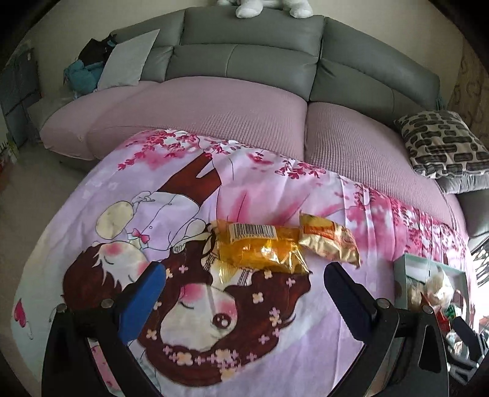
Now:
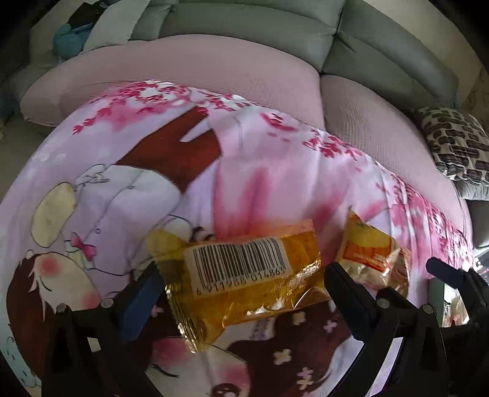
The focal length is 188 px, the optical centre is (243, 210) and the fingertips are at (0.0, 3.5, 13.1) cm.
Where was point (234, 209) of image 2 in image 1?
[228, 213]
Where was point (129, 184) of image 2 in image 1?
[168, 202]
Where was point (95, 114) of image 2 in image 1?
[133, 156]
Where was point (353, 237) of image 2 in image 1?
[307, 223]
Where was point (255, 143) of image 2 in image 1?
[242, 175]
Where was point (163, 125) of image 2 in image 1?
[184, 166]
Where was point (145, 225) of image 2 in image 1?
[179, 223]
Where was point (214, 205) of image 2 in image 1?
[217, 212]
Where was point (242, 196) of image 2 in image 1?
[233, 206]
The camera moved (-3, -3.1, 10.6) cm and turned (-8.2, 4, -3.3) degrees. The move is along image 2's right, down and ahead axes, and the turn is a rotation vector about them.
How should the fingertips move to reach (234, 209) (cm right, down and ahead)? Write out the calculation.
Same point in image 1: (228, 213)
Lens distortion: small
Corrected for the turn = (228, 213) rotated by (8.2, -4, 3.3) degrees = (215, 185)
Shift in y = 185 - 209 = -24 px
Pixels from centre = 185 - 210 = -25 px
Depth = (focal length · move down - pixels from centre · move ahead) / shift = (188 · (-3.1) - (-25) · 10.6) / (-24) = (-582.8 - (-265)) / (-24) = -317.8 / (-24) = 13.2 cm
Right of the camera = (x - centre x) · depth / focal length = (234 - 243) · 13.2 / 188 = -0.6 cm
Down from the camera = (y - centre y) · depth / focal length = (209 - 210) · 13.2 / 188 = -0.1 cm
From the fingertips = (right, down, depth) - fingertips = (-0.6, -0.1, 13.2) - (0.0, 3.5, 13.1) = (-0.6, -3.6, 0.1) cm
Is that point where the fingertips would close? no
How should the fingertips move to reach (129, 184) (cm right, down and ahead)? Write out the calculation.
Same point in image 1: (168, 202)
Lens distortion: too large to triangulate
Estimated depth ≈ 12.7 cm
Right of the camera ≈ -8.9 cm
Down from the camera ≈ -2.0 cm
From the fingertips = (right, down, depth) - fingertips = (-8.9, -2.0, 12.7) - (0.0, 3.5, 13.1) = (-8.9, -5.5, -0.4) cm
Is that point where the fingertips would close? no
